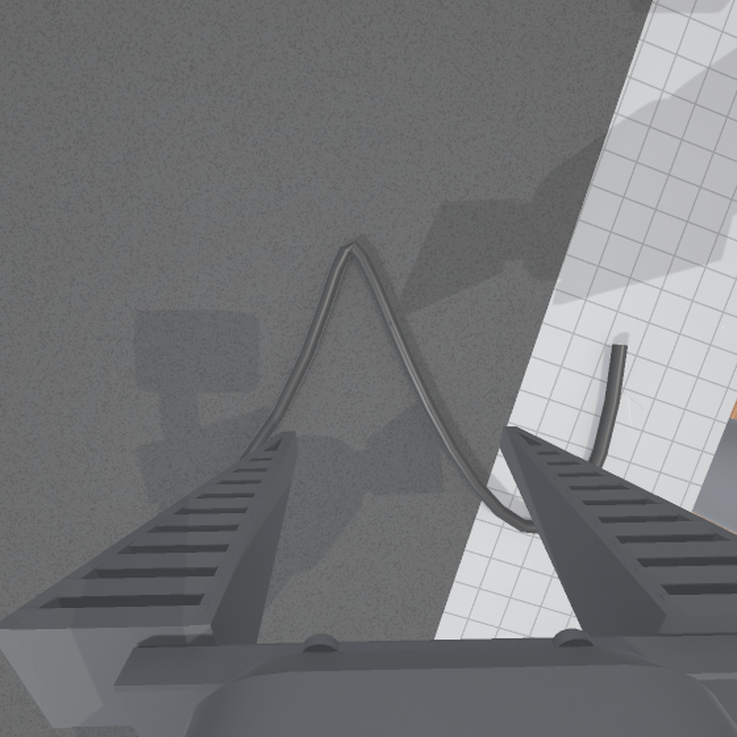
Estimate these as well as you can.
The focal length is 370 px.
Input: on the wrist cam picture how far up or down is point (24, 507) from where the fingers aim
Measure in inches.
Output: 2.6 down
Input: left/right + up/down from the gripper's centerline to point (316, 629)
Measure in inches.
Output: 1.5 to the left, 5.3 down
Input: displacement to point (71, 477), fingertip origin, gripper axes
Measure in inches.
Output: 6.3 to the left, 2.1 down, 1.8 forward
Input: how much further does the gripper need to advance to be level with point (24, 507)
Measure in inches.
Output: 1.6
Input: How far ahead, along the approach direction, is point (316, 629) from the gripper fingers, in inches?
Output: 0.9
Input: Should the hand be moved left or right to match up with point (24, 507)?
Output: left
